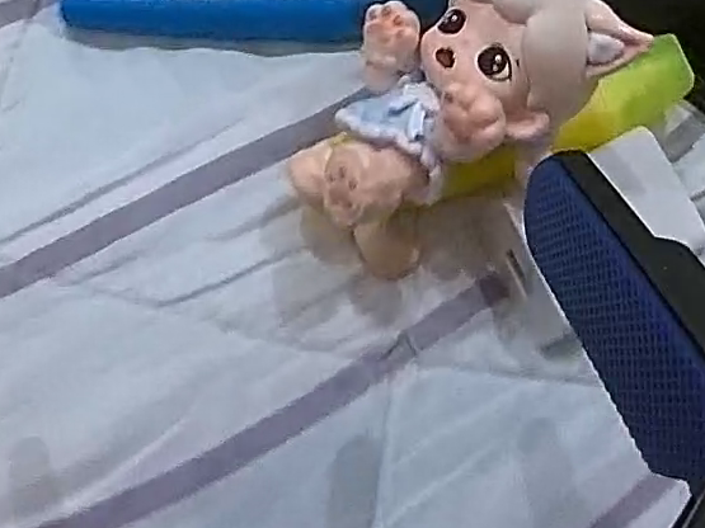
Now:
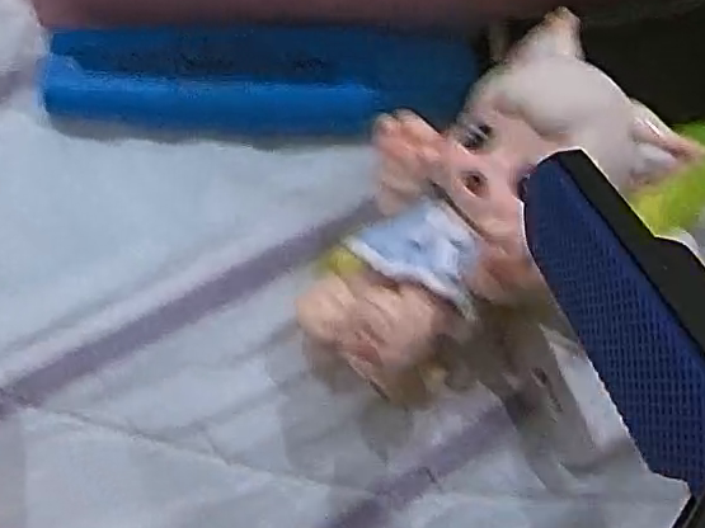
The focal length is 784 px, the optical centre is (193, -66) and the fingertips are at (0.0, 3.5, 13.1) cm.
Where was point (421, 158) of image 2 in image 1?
[401, 38]
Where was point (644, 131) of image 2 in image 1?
[598, 21]
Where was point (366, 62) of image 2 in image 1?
out of view
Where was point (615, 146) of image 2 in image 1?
[572, 31]
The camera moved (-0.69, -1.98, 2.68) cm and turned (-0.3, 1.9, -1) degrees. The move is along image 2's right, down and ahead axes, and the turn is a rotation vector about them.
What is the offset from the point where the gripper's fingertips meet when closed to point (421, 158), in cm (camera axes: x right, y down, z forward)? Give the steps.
Match in image 1: (401, 38)
Lens distortion: too large to triangulate
Depth by eye ≈ 14.1 cm
Right of the camera ≈ 4.4 cm
Down from the camera ≈ 4.3 cm
From the fingertips = (right, down, depth) − fingertips = (4.4, 4.3, 14.1) − (0.0, 3.5, 13.1) = (4.4, 0.8, 1.0) cm
Between the fingers? maybe
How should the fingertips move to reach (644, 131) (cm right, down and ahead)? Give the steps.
Match in image 1: (598, 21)
Lens distortion: too large to triangulate
Depth by eye ≈ 12.4 cm
Right of the camera ≈ 8.3 cm
Down from the camera ≈ 3.6 cm
From the fingertips = (right, down, depth) − fingertips = (8.3, 3.6, 12.4) − (0.0, 3.5, 13.1) = (8.3, 0.1, -0.7) cm
Between the fingers? no
